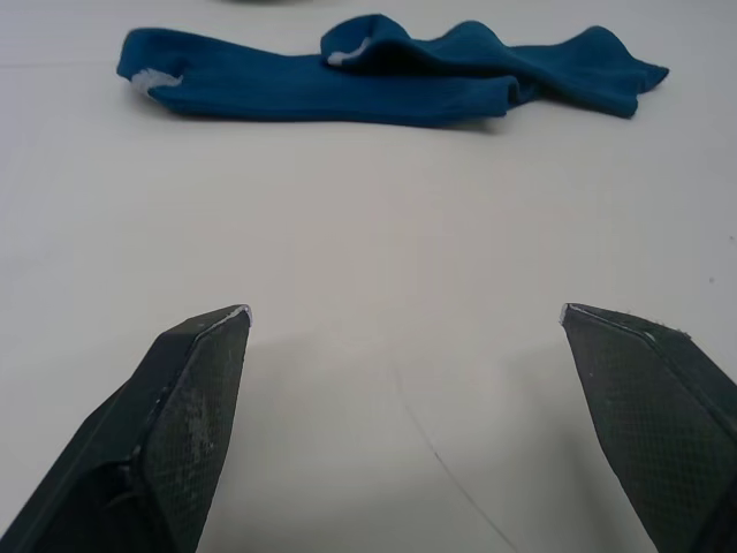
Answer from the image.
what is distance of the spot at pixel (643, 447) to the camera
73 mm
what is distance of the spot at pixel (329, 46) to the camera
260 mm
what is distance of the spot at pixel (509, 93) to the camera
233 mm
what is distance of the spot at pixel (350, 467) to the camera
103 mm
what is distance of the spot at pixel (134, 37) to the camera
238 mm
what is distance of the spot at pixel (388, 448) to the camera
107 mm
